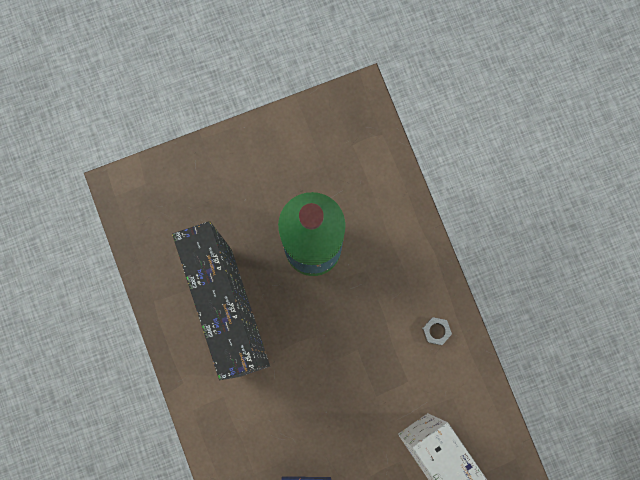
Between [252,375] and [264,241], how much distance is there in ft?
0.684

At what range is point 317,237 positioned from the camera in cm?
111.6

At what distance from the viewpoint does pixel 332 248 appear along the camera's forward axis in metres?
1.149

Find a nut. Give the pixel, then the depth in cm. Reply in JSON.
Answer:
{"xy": [444, 327], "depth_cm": 135.2}

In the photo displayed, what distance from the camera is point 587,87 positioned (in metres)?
2.310

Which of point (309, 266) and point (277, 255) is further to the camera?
point (277, 255)

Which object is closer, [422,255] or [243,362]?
[243,362]

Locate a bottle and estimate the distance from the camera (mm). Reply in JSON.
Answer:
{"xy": [312, 233], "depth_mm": 1107}

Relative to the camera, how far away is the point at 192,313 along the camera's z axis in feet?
4.509

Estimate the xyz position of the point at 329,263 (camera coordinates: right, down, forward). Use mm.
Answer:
(14, 34, 1273)

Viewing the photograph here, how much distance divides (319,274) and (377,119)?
0.877 feet

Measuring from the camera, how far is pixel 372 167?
1406 millimetres

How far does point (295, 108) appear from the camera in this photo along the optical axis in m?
1.420

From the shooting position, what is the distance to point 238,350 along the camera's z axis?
42.98 inches

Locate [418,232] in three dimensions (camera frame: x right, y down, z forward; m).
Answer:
(0.155, -0.012, 1.392)

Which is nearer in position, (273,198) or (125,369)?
(273,198)

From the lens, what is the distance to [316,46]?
2.325 meters

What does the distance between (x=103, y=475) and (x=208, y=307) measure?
4.089 ft

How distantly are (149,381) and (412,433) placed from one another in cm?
110.6
